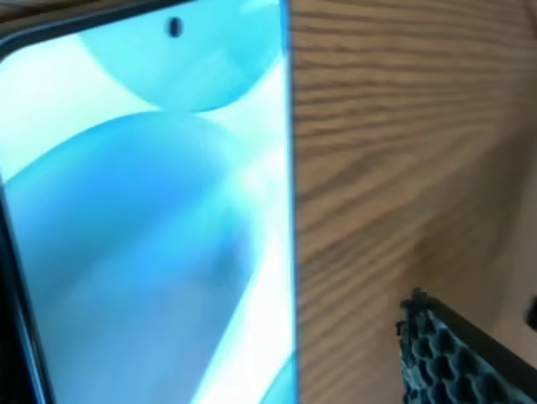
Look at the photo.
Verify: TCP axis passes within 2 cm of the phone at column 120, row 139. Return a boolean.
False
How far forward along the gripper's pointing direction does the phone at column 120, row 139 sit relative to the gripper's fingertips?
The phone at column 120, row 139: 0.009 m.
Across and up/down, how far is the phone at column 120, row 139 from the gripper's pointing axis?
The gripper should go 0.012 m left and 0.032 m up.
